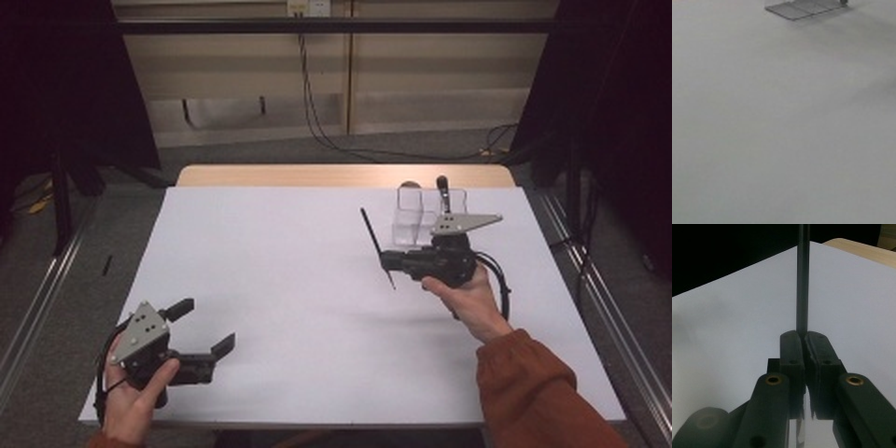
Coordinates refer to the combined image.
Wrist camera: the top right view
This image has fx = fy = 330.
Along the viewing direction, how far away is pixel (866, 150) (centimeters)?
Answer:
26.4 cm.
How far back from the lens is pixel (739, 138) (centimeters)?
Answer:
25.0 cm.
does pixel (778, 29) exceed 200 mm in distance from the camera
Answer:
Yes.
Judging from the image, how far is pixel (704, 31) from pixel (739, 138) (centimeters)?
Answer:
19.5 cm.
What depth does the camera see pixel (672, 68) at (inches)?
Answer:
12.3 in.
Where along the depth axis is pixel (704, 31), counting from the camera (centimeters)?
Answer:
39.0 cm.
